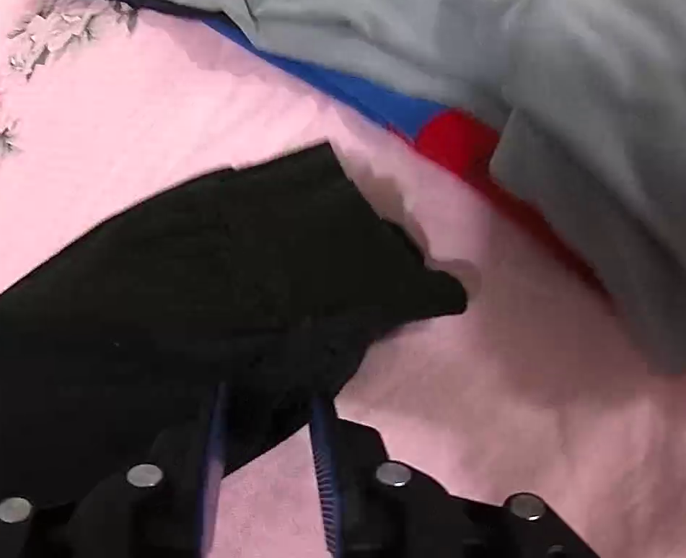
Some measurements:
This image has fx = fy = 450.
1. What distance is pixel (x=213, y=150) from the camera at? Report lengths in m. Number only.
0.191
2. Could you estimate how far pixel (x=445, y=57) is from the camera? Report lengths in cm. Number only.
15.3
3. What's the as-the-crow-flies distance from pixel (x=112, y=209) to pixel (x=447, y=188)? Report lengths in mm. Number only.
161
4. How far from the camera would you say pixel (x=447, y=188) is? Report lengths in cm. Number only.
15.6
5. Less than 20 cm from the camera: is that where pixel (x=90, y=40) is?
no
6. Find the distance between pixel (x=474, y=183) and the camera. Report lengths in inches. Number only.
6.0
